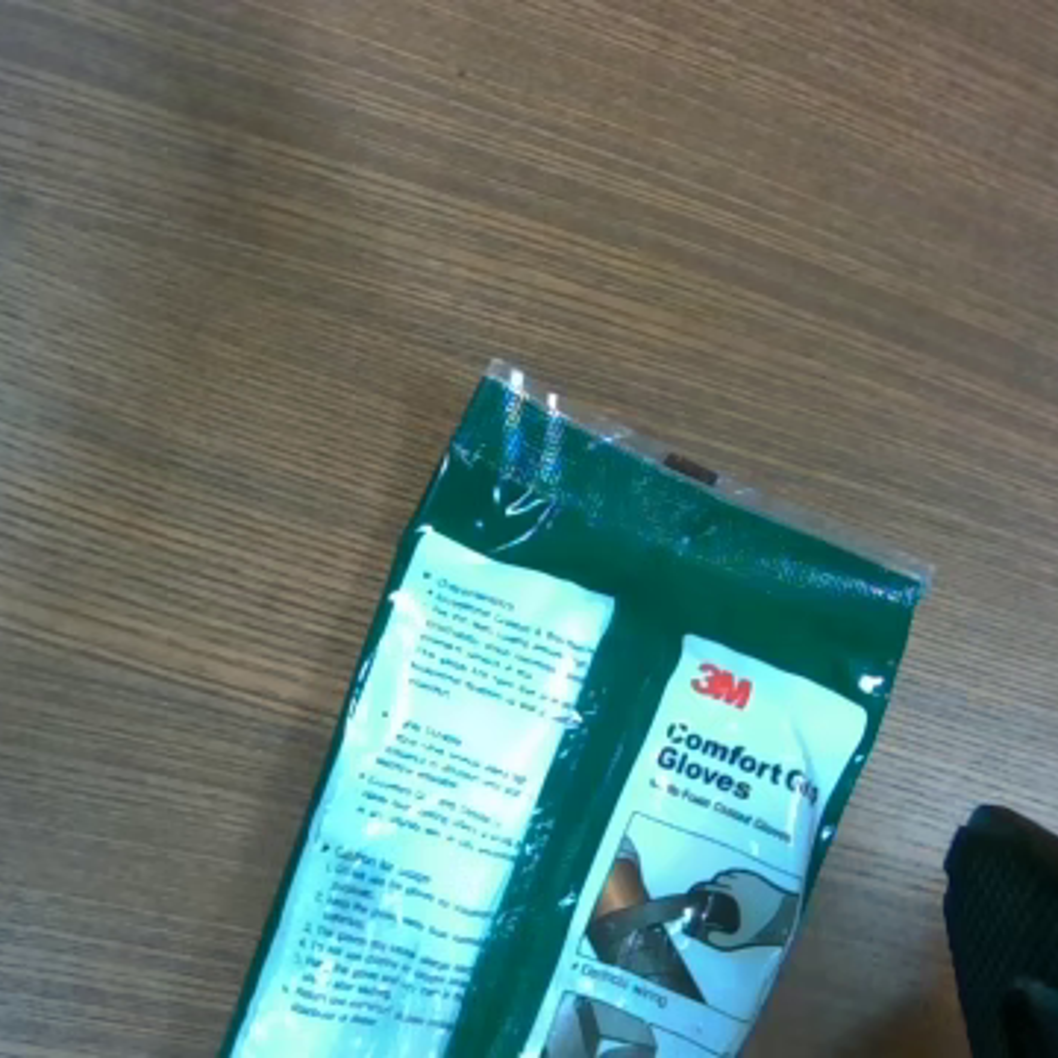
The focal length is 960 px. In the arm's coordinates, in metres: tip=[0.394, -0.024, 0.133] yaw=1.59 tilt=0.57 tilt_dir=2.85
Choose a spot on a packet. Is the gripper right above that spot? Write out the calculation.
Packet: pixel (636, 645)
Where the gripper would land: (337, 719)
Error right in the picture ≈ 0.073 m
Error up in the picture ≈ 0.018 m
Picture right, in the arm's axes = (cos(yaw), sin(yaw)) = (cos(1.59), sin(1.59)) = (-0.019, 1.000)
Picture up, in the arm's axes = (-sin(yaw), cos(yaw)) = (-1.000, -0.019)
Move = error right * picture right + error up * picture up = 0.073 * (-0.019, 1.000) + 0.018 * (-1.000, -0.019) = (-0.019, 0.073) m
Goal = tip + move = (0.394, -0.024) + (-0.019, 0.073) = (0.375, 0.049) m
Distance to move = sqrt((-0.019)^2 + 0.073^2) = 0.075 m
Lined up (within 0.02 m)? 0.075 >= 0.02, so no
